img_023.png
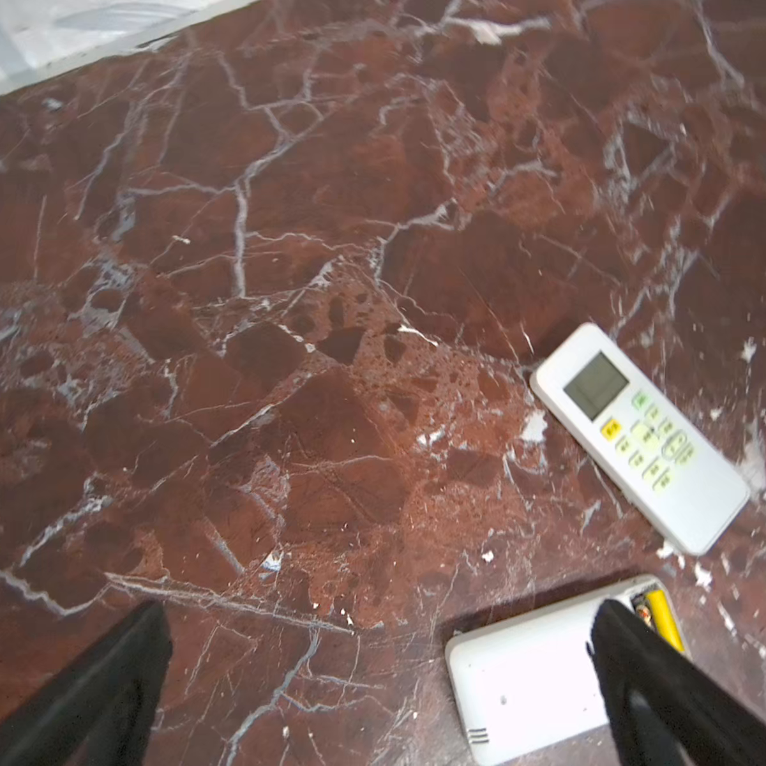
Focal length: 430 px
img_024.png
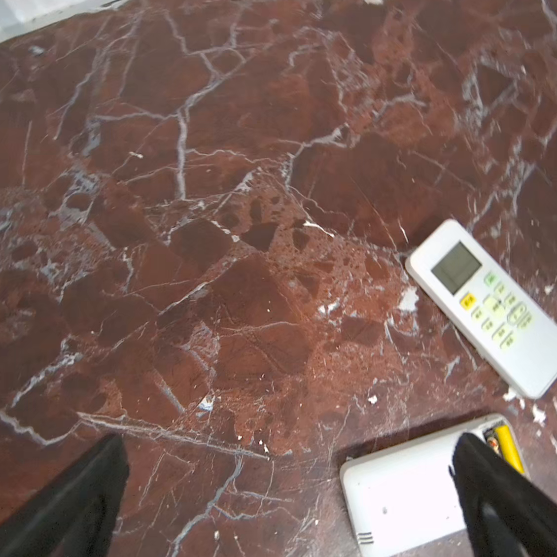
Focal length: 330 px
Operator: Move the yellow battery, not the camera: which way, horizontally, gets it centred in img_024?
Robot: left
